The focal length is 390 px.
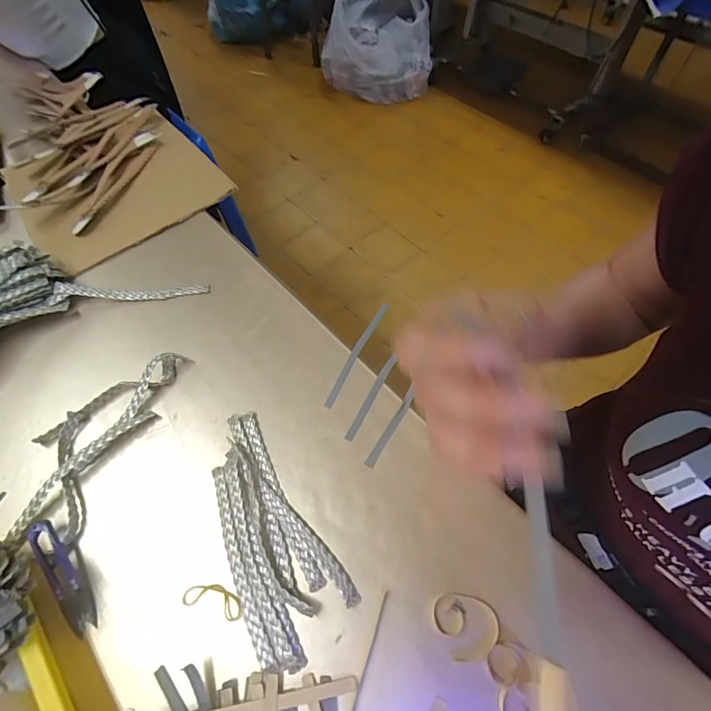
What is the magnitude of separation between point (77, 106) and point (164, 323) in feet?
1.746

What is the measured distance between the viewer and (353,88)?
1.948 m

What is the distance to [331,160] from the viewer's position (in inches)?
66.56

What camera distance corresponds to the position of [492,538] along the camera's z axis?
13.45 inches

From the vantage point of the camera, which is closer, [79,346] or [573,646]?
[573,646]

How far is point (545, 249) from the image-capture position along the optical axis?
153.0 cm

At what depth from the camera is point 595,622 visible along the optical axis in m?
0.313

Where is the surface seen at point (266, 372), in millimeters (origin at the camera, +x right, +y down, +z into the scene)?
(-98, 19, 430)

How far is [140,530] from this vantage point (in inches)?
14.33

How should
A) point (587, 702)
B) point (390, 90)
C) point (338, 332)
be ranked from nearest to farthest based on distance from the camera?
point (587, 702), point (338, 332), point (390, 90)

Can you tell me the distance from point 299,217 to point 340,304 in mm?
465

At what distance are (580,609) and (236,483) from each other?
0.307 meters

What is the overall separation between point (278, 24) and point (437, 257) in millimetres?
1875

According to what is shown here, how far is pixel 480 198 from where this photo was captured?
158.1 centimetres

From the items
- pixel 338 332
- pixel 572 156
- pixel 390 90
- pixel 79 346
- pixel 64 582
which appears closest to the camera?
pixel 64 582

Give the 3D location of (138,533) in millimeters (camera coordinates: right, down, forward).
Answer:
(-199, 164, 362)

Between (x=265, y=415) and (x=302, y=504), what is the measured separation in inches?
3.81

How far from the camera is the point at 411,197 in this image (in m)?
1.579

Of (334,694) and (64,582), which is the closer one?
(334,694)

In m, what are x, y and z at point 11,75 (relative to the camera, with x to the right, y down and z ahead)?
(-0.649, -0.528, 0.741)

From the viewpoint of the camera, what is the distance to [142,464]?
39.0 centimetres

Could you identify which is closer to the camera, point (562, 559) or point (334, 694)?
point (334, 694)

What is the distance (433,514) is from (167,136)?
2.203ft
